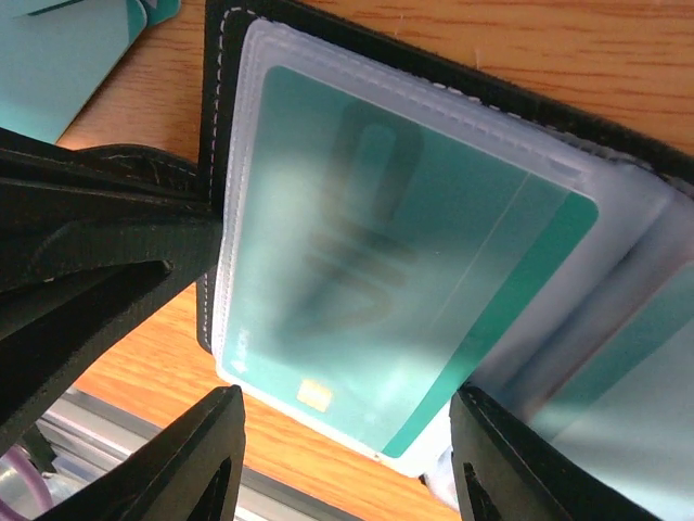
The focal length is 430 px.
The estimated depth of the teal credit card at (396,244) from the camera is 3 in.
